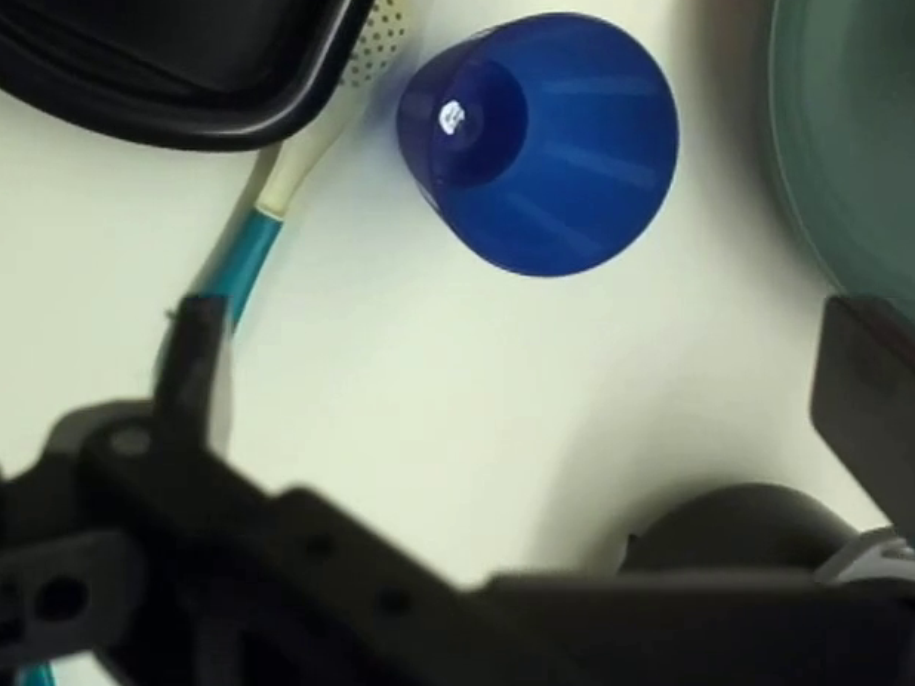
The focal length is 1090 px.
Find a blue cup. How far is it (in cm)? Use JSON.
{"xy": [538, 126], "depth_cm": 39.1}
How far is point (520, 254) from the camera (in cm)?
33.1
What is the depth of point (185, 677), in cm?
10.2
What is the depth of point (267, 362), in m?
0.400
